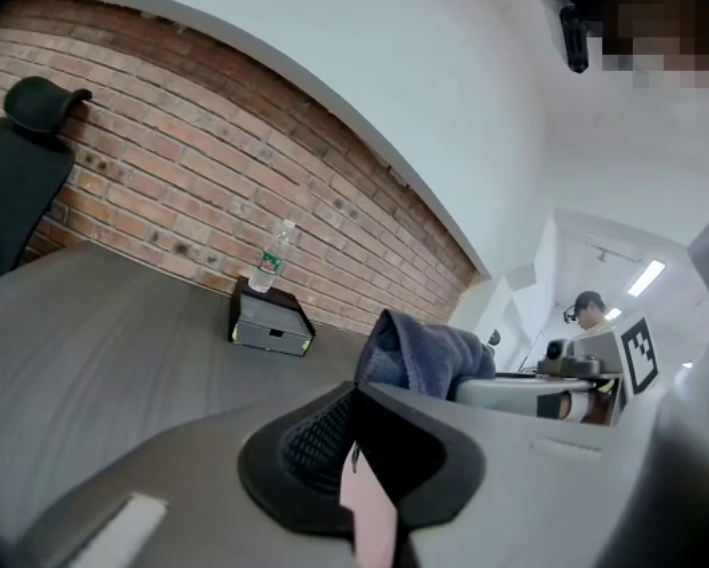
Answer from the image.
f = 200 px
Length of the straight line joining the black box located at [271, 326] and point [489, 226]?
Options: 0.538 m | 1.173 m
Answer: 1.173 m
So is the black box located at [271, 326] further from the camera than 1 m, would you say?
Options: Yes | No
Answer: No
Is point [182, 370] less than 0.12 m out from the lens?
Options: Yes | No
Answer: No
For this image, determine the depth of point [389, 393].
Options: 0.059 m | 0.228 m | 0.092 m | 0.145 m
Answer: 0.092 m
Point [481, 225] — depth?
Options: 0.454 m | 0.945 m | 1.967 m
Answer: 0.945 m
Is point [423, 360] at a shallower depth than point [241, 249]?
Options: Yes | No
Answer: Yes
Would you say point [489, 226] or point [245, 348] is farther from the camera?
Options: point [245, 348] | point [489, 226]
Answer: point [489, 226]
